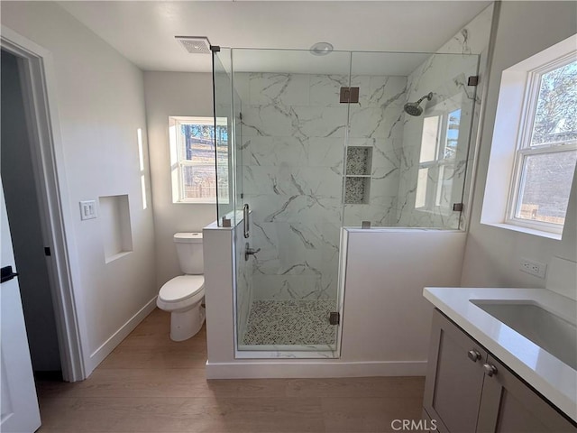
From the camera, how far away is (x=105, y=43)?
1.90 m

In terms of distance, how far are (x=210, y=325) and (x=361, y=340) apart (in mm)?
1138

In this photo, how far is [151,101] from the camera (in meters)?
2.46

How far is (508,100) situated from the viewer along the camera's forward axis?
4.77 feet

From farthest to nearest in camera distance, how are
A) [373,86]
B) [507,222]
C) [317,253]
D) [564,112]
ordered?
[317,253] > [373,86] > [507,222] > [564,112]

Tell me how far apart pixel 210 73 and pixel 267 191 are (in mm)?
1366

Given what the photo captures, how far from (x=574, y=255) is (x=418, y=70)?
1.78 metres

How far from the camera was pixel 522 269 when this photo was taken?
1300 mm

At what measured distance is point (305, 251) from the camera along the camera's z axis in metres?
2.63

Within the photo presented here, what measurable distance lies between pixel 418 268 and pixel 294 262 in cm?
130

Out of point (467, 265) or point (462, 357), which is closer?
point (462, 357)

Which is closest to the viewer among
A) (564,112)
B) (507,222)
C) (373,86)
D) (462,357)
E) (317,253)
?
(462,357)

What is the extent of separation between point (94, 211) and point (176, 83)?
1.53 metres

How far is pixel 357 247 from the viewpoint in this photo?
1678 mm

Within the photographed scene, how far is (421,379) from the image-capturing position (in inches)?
70.6

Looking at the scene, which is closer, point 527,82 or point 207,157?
point 527,82

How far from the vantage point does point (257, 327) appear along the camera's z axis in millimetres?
2230

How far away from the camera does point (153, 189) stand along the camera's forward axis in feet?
8.45

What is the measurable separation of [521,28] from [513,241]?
1.20 metres

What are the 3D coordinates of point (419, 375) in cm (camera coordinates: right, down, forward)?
(102, 124, 182)

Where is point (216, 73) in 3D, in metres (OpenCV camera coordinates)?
(-0.52, -1.03, 1.69)

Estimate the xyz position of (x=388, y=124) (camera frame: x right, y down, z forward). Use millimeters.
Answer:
(956, -886, 2242)

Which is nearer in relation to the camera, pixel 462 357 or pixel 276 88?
pixel 462 357
